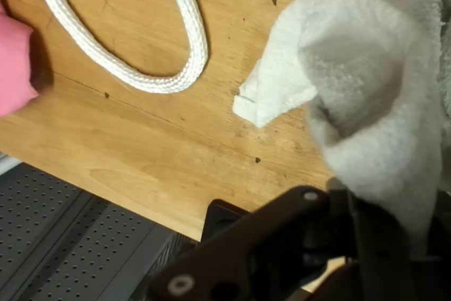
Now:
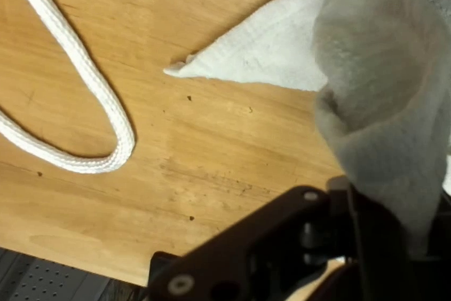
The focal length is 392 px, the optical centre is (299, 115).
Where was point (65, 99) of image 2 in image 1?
[141, 2]
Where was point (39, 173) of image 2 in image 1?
[106, 94]
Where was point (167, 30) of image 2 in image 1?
out of view
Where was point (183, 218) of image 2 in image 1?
[248, 160]
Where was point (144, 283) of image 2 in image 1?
[197, 237]
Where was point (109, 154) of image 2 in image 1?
[178, 71]
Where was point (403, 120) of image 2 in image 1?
moved
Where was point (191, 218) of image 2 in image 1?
[257, 160]
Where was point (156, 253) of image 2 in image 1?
[214, 201]
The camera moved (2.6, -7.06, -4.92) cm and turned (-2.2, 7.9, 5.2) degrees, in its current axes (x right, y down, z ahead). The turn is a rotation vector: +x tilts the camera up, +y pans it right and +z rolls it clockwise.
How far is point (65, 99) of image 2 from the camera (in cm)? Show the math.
Match in image 1: (141, 2)
Lens distortion: small
Without the rotation = (141, 2) rotated by (2.2, -7.9, -5.2) degrees = (60, -5)
Parallax in y = -5 - 99 = -104 px
Pixels from centre = -5 - 115 = -120 px
Depth = (focal length × move down - pixels from centre × move ahead) / parallax = (392 × (-7.06) - (-120) × (-4.92)) / (-104) = (-2767.52 - 590.4) / (-104) = -3357.92 / (-104) = 32.3 cm
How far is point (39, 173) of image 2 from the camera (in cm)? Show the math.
Match in image 1: (106, 94)
Lens distortion: small
Without the rotation = (106, 94) rotated by (2.2, -7.9, -5.2) degrees = (31, 98)
Parallax in y = 98 - 173 = -75 px
Pixels from centre = 98 - 115 = -17 px
Depth = (focal length × move down - pixels from centre × move ahead) / parallax = (392 × (-7.06) - (-17) × (-4.92)) / (-75) = (-2767.52 - 83.64) / (-75) = -2851.16 / (-75) = 38.0 cm
